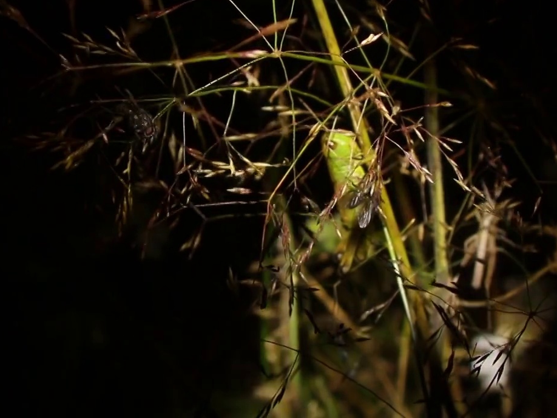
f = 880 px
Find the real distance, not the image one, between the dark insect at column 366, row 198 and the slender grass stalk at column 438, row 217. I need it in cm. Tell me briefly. It's about 2.8cm.
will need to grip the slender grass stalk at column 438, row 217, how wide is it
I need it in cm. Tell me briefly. It measures about 0.2cm.
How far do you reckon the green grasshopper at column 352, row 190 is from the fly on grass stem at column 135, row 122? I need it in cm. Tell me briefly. Around 3.2cm.
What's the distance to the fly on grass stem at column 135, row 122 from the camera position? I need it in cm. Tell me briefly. It's 12.5cm away.
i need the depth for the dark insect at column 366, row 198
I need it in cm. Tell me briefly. I'd estimate 12.2cm.
